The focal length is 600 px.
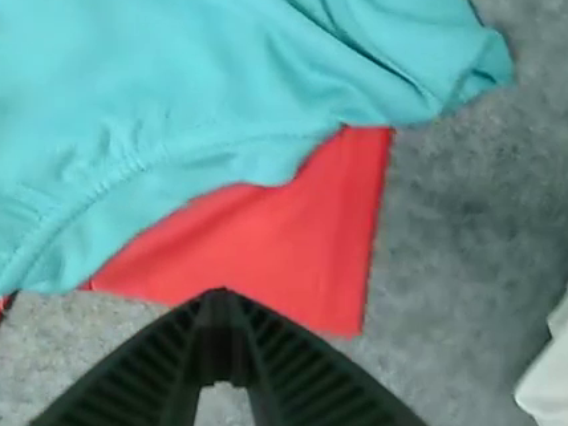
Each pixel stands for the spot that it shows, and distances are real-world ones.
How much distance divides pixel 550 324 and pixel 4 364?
213mm

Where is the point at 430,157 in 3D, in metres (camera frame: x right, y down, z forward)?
(0.056, -0.021, 0.230)

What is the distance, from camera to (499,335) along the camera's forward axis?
23.2cm

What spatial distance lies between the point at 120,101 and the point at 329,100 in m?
0.076

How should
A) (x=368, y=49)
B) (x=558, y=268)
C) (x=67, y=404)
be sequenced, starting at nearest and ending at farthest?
(x=67, y=404), (x=368, y=49), (x=558, y=268)

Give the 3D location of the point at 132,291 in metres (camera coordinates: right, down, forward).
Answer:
(-0.059, 0.030, 0.229)

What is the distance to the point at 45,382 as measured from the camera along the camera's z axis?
238 millimetres

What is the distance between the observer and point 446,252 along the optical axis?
0.758 feet

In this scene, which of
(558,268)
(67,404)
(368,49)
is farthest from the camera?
(558,268)

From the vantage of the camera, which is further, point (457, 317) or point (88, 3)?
point (457, 317)

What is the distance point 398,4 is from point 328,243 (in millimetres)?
89

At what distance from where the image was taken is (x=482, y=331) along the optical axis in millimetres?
232

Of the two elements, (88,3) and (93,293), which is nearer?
(88,3)

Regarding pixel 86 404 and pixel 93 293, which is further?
pixel 93 293

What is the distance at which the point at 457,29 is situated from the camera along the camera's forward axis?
7.75 inches

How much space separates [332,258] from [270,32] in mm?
86

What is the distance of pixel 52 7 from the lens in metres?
0.208

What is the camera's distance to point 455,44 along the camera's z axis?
0.196 meters

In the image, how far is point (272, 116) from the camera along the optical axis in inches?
8.44

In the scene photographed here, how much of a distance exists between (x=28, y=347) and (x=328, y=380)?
17.6 centimetres

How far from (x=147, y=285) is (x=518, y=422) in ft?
0.493

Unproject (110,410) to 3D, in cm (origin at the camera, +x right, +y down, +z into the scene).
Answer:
(-2.7, 3.1, 9.2)

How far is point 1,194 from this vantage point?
20.6cm
